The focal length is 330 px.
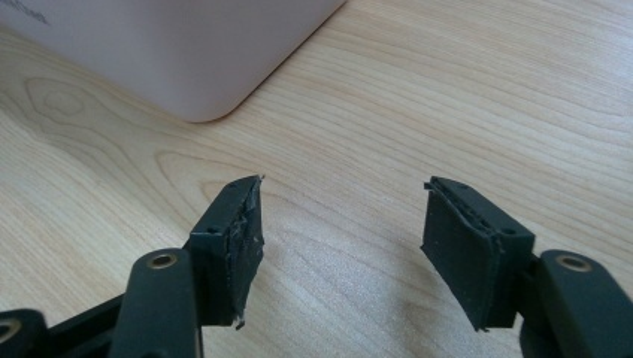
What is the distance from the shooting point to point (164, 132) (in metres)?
0.152

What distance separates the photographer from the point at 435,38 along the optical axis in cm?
18.3

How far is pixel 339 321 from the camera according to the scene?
107 mm

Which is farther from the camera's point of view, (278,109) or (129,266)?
(278,109)

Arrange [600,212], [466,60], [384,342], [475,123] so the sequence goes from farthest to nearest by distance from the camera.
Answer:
1. [466,60]
2. [475,123]
3. [600,212]
4. [384,342]

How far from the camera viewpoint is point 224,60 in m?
0.133

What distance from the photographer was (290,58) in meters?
0.177

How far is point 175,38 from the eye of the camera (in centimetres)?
11.4

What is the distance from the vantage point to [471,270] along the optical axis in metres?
0.074

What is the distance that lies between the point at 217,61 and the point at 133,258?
8.2 centimetres

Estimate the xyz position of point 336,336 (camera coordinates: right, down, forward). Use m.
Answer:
(0.007, 0.051, 0.105)

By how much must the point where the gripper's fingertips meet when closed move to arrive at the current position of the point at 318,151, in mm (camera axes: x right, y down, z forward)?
(-8, -19, 31)

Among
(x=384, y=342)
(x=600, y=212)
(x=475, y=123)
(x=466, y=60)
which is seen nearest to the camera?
(x=384, y=342)

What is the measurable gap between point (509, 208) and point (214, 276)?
0.372ft

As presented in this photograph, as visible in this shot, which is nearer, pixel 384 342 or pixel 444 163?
pixel 384 342

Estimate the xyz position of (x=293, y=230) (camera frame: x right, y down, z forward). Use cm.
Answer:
(-0.9, 2.0, 12.5)

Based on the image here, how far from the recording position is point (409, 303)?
109 millimetres

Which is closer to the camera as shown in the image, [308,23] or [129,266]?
[129,266]

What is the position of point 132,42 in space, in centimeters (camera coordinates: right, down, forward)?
(-6.7, -5.0, 11.7)

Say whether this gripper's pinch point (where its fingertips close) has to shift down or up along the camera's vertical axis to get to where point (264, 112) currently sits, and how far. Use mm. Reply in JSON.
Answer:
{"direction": "up", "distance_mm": 39}

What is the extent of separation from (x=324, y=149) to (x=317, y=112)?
2.3cm

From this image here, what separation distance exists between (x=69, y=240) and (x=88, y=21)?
0.277ft

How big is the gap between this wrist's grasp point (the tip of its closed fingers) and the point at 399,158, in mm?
42

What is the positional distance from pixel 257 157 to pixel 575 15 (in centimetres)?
20.4

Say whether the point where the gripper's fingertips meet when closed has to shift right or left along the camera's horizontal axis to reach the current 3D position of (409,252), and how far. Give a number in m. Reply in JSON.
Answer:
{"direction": "right", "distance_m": 0.025}

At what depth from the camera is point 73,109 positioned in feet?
0.532

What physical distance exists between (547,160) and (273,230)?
4.66 inches
